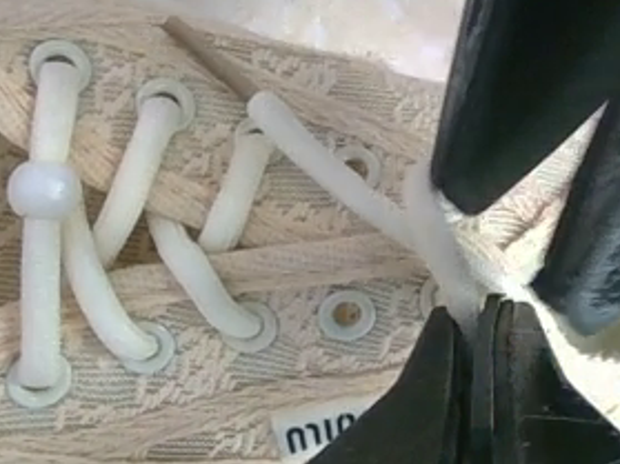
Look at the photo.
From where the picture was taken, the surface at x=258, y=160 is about 16 cm away.
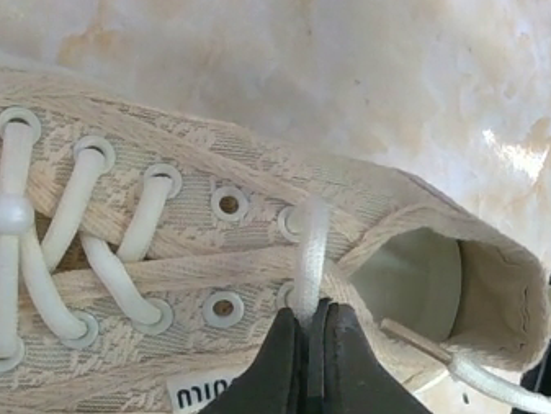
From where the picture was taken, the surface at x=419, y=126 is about 30 cm away.
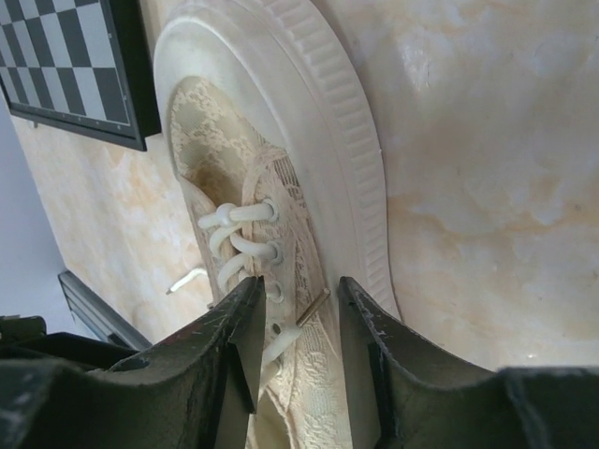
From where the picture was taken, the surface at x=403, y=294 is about 18 cm away.
